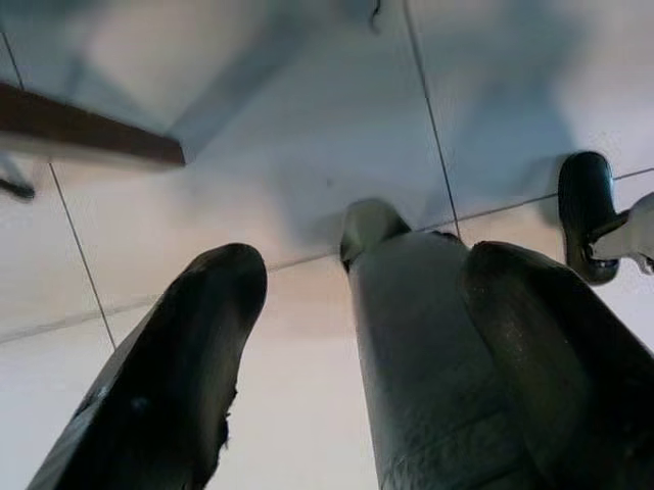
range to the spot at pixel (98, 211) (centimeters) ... 57.4
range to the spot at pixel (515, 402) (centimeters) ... 8.4
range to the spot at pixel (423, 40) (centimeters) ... 54.0
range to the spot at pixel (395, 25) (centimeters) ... 53.9
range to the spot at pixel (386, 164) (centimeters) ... 55.9
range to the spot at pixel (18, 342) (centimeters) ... 60.3
